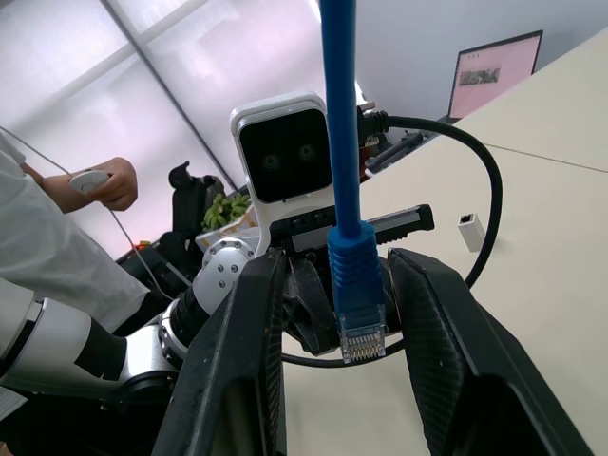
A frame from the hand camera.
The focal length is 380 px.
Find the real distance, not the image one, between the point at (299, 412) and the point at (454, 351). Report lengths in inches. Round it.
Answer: Measured in 3D, the distance from the point at (299, 412) to the point at (454, 351) is 13 inches.
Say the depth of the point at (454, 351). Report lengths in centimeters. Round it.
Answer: The distance from the camera to the point at (454, 351) is 6 centimeters.
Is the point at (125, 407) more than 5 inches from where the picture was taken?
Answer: Yes
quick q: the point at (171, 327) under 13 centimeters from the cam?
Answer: No
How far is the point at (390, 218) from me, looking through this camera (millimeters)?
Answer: From the lens, the point at (390, 218) is about 197 millimeters away.
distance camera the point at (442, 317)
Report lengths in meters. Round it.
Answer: From where the picture was taken, the point at (442, 317) is about 0.07 meters away.
